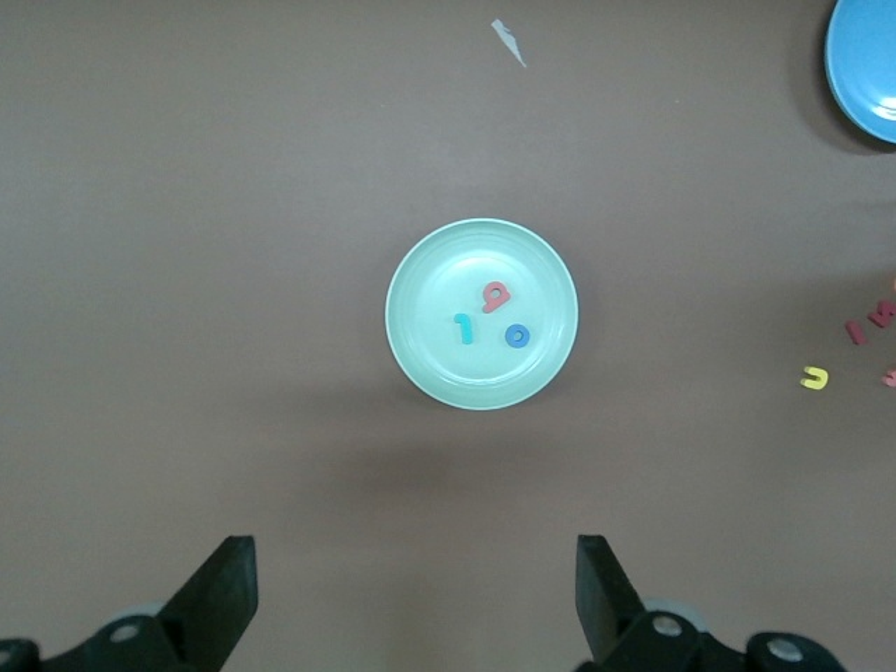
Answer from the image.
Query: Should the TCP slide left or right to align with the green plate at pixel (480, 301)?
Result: With respect to the fingers, the green plate at pixel (480, 301) is located on the right.
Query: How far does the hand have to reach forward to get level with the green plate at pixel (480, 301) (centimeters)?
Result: Moving straight along its axis, the tool tip reaches the level of the green plate at pixel (480, 301) after 41.7 cm.
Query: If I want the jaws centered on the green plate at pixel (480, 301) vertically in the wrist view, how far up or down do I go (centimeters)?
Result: The up/down move of the end effector in its own frame that lines it up with the green plate at pixel (480, 301) is 6.9 cm up.
